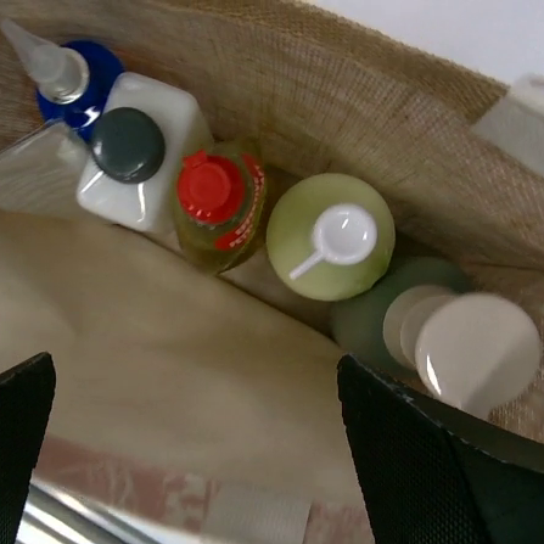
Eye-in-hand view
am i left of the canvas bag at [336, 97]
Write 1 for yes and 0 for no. 1
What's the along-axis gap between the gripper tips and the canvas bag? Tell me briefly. 0.111 meters from the fingertips.
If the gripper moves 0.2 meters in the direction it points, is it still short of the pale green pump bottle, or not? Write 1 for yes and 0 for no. 0
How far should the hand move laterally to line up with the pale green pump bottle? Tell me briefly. Close to 0.065 meters to the right.
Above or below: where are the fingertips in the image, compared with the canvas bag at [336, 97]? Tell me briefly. The fingertips appear below the canvas bag at [336, 97] in the image.
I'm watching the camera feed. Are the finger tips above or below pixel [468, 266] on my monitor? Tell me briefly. In the picture, the finger tips are below pixel [468, 266].
